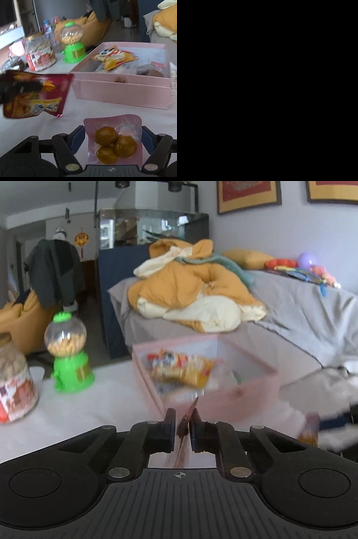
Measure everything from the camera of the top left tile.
(1) Estimate the true distance between pixel x=40, y=15 and the pink box at x=122, y=90. Give it in m. Round it. Reply in plain English.
Solution: A straight line from pixel x=40, y=15 to the pink box at x=122, y=90 would be 3.1 m long.
(2) Tell me the distance between the camera and pixel x=141, y=10. Give it in m. Round it. Reply in plain English.
Solution: Relative to the camera, pixel x=141, y=10 sits at a depth of 1.3 m.
(3) I need to know which of pixel x=125, y=34 and the pink box at x=122, y=90 is farther from the camera. Reply in plain English.
Solution: Comparing how far pixel x=125, y=34 and the pink box at x=122, y=90 are from the camera, the farther is pixel x=125, y=34.
(4) how far away is pixel x=116, y=39 from the camera in this shot
Give it in m. Round it. Reply in plain English.
Solution: The depth of pixel x=116, y=39 is 2.6 m.
(5) Distance of pixel x=40, y=15 from the lens (m)? Round it. Reply in plain English.
Solution: Pixel x=40, y=15 appears at a camera distance of 2.6 m.
(6) Depth reading at pixel x=147, y=8 (m)? Round it. Reply in plain English.
Solution: The estimated depth of pixel x=147, y=8 from the camera is 1.2 m.
